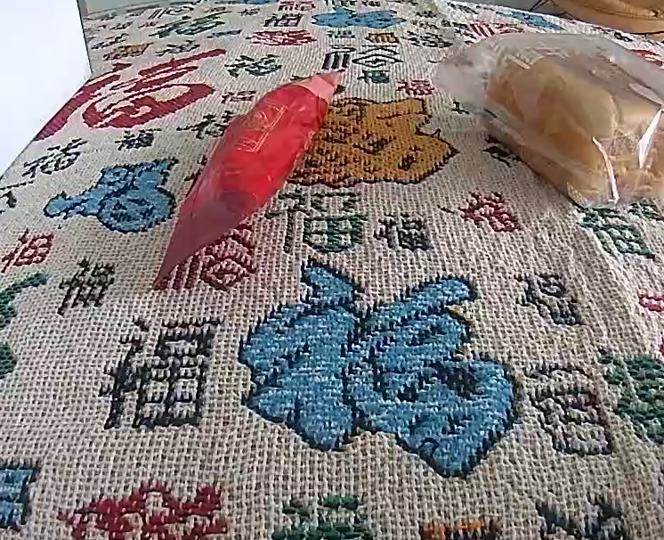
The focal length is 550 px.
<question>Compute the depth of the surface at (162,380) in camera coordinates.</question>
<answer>Around 6 inches.</answer>
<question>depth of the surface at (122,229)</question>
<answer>Around 8 inches.</answer>
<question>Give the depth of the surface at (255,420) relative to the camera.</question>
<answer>Around 5 inches.</answer>
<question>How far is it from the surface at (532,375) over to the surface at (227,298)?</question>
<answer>Around 4 inches.</answer>
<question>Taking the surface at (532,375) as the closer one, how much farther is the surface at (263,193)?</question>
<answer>Around 1 inch.</answer>
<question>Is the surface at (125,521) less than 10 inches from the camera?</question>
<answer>Yep.</answer>
